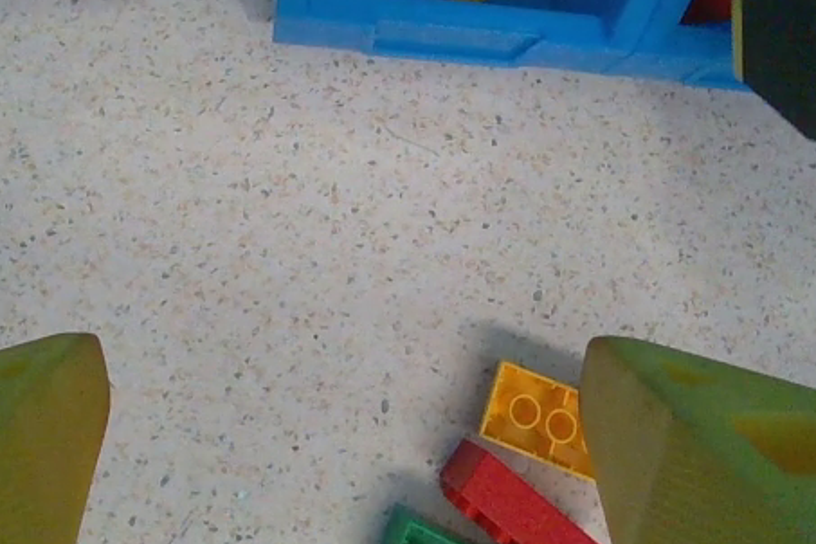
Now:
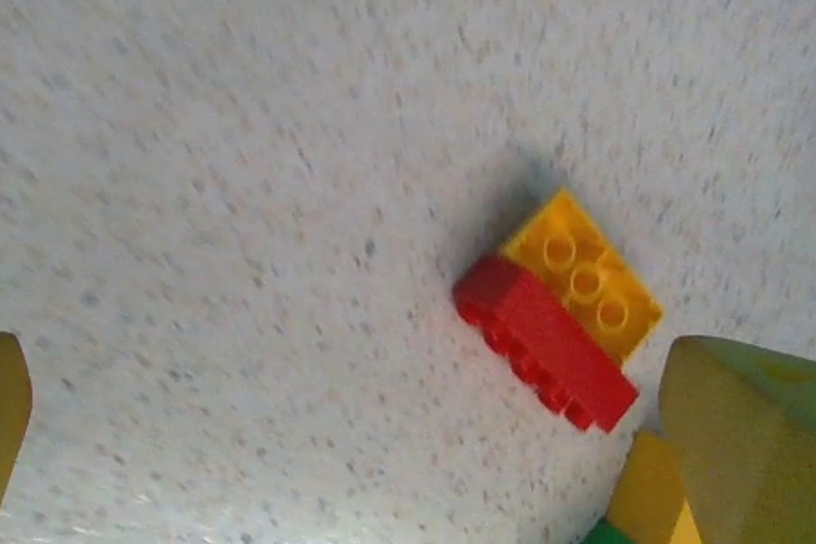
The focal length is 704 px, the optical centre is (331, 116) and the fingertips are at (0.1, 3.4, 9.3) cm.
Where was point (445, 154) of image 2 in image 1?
[436, 317]
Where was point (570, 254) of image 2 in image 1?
[535, 414]
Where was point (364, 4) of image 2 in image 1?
[349, 209]
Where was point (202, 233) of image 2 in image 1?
[246, 412]
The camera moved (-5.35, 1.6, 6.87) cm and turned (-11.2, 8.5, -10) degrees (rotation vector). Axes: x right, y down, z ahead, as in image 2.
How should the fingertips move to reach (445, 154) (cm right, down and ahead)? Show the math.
Same point in image 1: (436, 317)
Lens distortion: small
Corrected for the turn = (436, 317) rotated by (11.2, -8.5, 10) degrees = (306, 179)
Shift in x = 306 - 445 = -139 px
Pixels from centre = 306 - 331 = -25 px
Depth = (focal length * move right - pixels from centre * move ahead) / shift = (704 * (-5.35) - (-25) * 6.87) / (-139) = (-3766.4 - (-171.75)) / (-139) = -3594.65 / (-139) = 25.9 cm
Right of the camera = (x - centre x) * depth / focal length = (445 - 331) * 25.9 / 704 = 4.2 cm
Down from the camera = (y - centre y) * depth / focal length = (154 - 116) * 25.9 / 704 = 1.4 cm
Offset = (right, down, depth) - fingertips = (4.2, 1.4, 25.9) - (0.1, 3.4, 9.3) = (4.1, -2.0, 16.6) cm
Would the fingertips close on that exact spot? no
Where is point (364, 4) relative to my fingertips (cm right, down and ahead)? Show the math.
Same point in image 1: (349, 209)
Lens distortion: small
Corrected for the turn = (349, 209) rotated by (11.2, -8.5, 10) degrees = (240, 64)
Shift in x = 240 - 364 = -124 px
Pixels from centre = 240 - 331 = -91 px
Depth = (focal length * move right - pixels from centre * move ahead) / shift = (704 * (-5.35) - (-91) * 6.87) / (-124) = (-3766.4 - (-625.17)) / (-124) = -3141.23 / (-124) = 25.3 cm
Right of the camera = (x - centre x) * depth / focal length = (364 - 331) * 25.3 / 704 = 1.2 cm
Down from the camera = (y - centre y) * depth / focal length = (4 - 116) * 25.3 / 704 = -4.0 cm
Offset = (right, down, depth) - fingertips = (1.2, -4.0, 25.3) - (0.1, 3.4, 9.3) = (1.1, -7.4, 16.0) cm
Would the fingertips close on that exact spot? no
